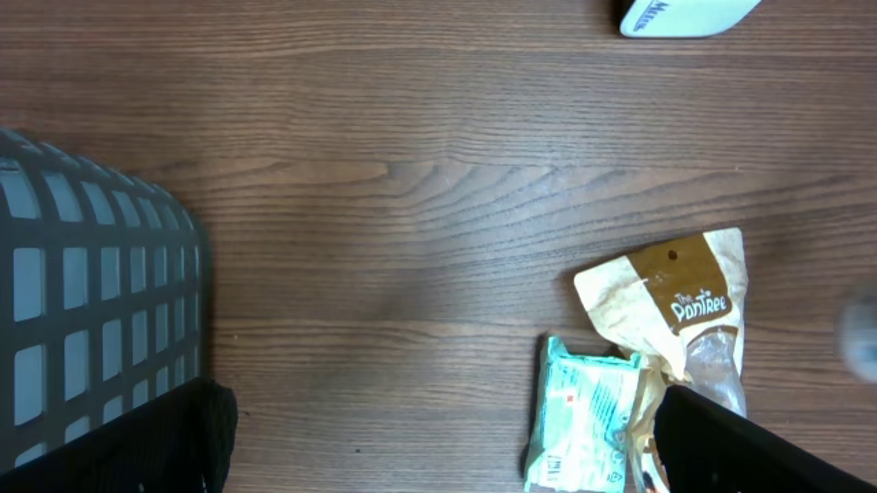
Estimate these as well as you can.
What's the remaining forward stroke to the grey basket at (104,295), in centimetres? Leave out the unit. 9.7
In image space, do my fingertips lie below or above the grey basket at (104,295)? below
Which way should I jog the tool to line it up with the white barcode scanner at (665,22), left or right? right
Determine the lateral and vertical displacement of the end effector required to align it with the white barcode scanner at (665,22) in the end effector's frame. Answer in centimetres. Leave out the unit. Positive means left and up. -16.4, 7.8
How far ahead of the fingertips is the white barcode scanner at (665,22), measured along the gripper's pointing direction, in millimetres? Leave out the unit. 291
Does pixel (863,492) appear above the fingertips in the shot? no
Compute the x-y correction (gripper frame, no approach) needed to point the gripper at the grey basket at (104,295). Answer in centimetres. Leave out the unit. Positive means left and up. 15.0, -3.4
